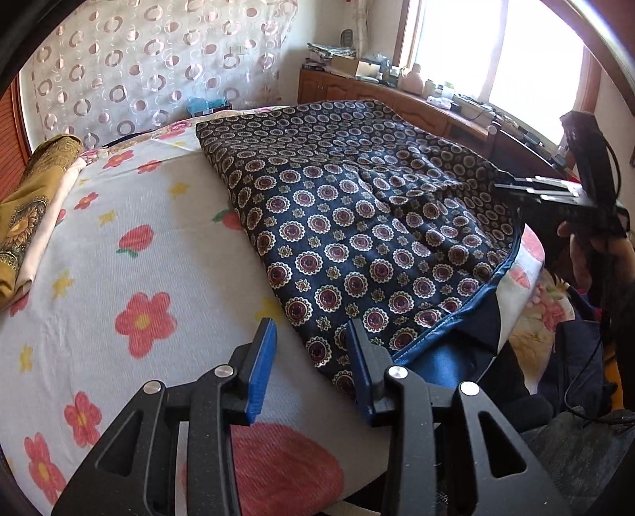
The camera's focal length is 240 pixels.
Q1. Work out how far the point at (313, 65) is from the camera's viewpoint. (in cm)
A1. 149.2 cm

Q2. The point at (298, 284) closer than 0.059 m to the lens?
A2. no

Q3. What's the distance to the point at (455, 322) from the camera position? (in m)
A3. 0.118 m

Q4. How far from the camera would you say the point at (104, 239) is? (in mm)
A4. 150 mm

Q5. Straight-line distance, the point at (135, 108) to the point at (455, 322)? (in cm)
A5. 205.3 cm

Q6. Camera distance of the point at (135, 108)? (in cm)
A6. 113.3 cm

